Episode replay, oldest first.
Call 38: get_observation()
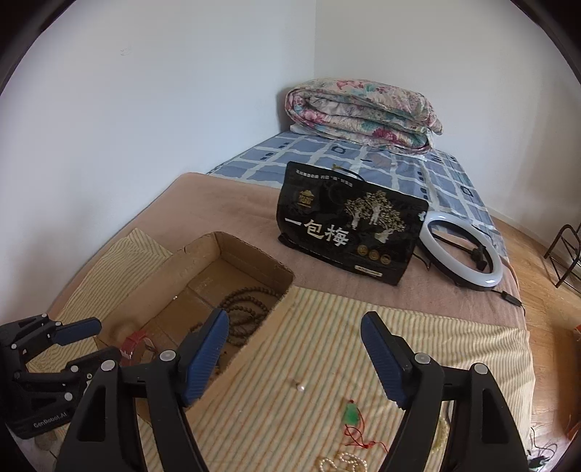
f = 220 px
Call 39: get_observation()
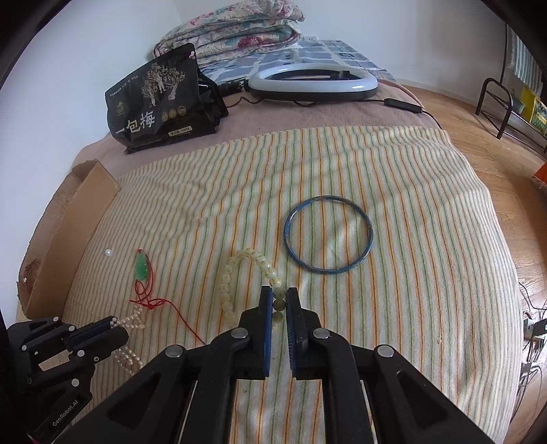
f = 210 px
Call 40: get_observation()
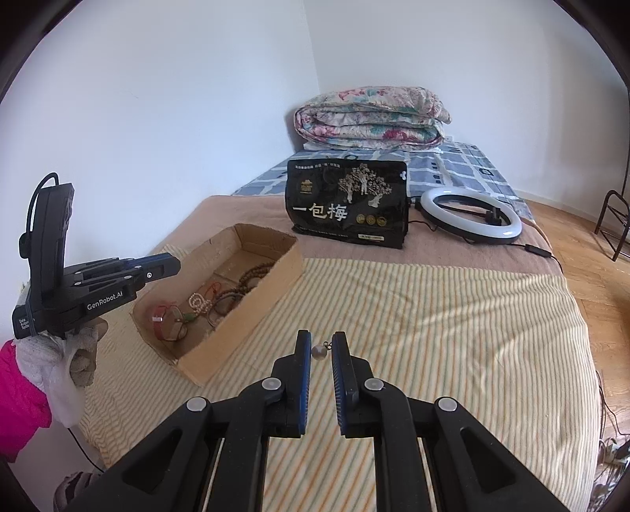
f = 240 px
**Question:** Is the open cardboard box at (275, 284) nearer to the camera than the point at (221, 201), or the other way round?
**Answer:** The open cardboard box at (275, 284).

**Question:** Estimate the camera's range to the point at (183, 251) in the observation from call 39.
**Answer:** 17.6 cm.

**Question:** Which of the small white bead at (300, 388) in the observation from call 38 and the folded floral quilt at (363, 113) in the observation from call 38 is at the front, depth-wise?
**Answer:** The small white bead.

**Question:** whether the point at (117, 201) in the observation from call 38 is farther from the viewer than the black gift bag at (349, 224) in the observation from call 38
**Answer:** Yes.

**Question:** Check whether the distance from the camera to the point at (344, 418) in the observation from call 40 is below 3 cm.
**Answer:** No.

